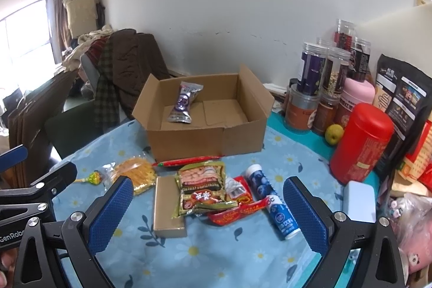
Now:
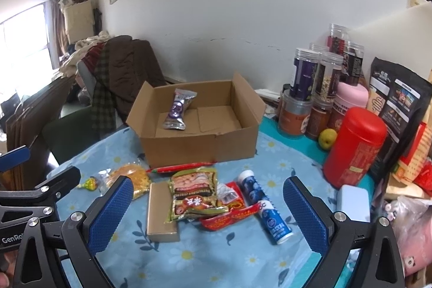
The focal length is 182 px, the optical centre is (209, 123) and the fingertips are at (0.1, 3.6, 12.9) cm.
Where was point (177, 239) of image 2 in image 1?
[184, 234]
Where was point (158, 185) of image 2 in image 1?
[164, 179]
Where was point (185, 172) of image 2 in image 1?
[192, 166]
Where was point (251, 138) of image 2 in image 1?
[258, 131]
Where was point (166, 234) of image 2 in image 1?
[173, 230]
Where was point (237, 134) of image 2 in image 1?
[244, 128]
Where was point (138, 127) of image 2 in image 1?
[144, 119]
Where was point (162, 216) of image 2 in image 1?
[169, 211]
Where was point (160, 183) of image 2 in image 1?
[166, 177]
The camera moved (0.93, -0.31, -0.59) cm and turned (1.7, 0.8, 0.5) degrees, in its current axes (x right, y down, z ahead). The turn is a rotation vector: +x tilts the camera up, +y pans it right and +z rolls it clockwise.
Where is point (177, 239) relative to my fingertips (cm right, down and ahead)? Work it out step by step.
Match in image 1: (184, 234)
Lens distortion: too large to triangulate
Estimated depth ~ 22.8 cm
Right of the camera ~ -4.7 cm
Down from the camera ~ 17.2 cm
From the fingertips = (right, down, depth) - fingertips = (-4.7, 17.2, 22.8) - (0.1, 3.6, 12.9) = (-4.8, 13.6, 9.9) cm
Is that point where the fingertips would close? no
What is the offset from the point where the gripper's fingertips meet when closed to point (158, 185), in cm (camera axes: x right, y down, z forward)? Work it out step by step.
Match in image 1: (164, 179)
Lens distortion: small
Without the rotation = (164, 179) rotated by (-1.7, -0.8, -0.5) degrees = (161, 186)
Disparity in x = 161 - 158 = 3 px, too small to triangulate
Estimated depth ~ 29.1 cm
Right of the camera ~ -8.7 cm
Down from the camera ~ 10.5 cm
From the fingertips = (right, down, depth) - fingertips = (-8.7, 10.5, 29.1) - (0.1, 3.6, 12.9) = (-8.8, 6.9, 16.2) cm
Is that point where the fingertips would close? no
